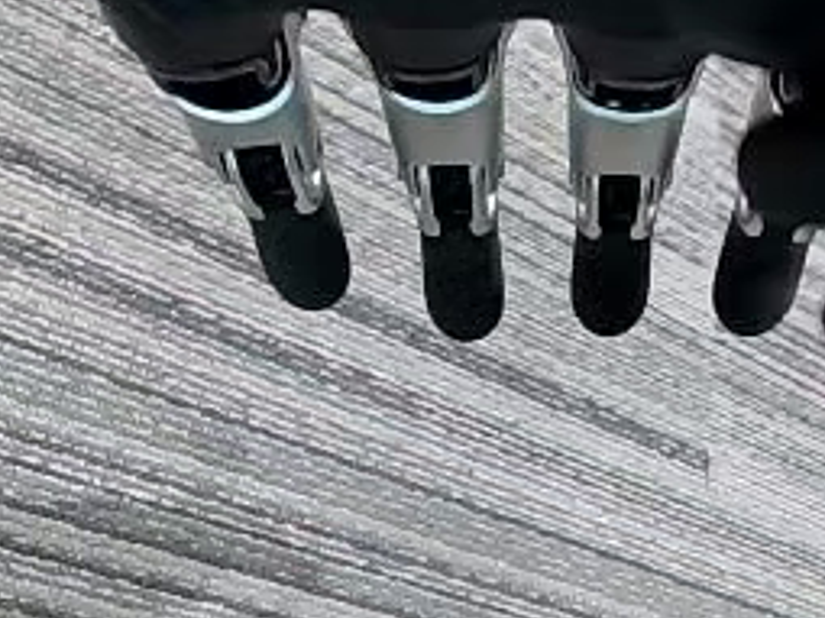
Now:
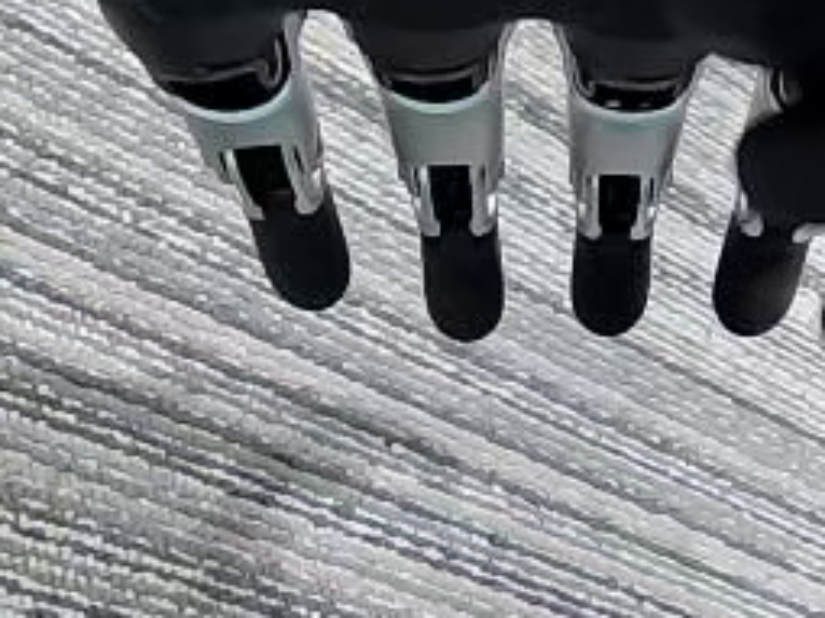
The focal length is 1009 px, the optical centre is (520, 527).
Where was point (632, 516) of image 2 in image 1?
out of view
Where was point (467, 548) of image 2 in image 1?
out of view
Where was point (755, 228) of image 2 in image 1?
on the gripper
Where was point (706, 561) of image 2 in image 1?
out of view
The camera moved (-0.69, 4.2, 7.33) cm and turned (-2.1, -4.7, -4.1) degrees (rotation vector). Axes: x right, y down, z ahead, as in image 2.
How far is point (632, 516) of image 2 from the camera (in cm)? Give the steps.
Match in image 1: out of view, so can't triangulate
Depth: about 30.4 cm
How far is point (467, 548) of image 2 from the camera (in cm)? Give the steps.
Match in image 1: out of view, so can't triangulate
Depth: about 27.3 cm
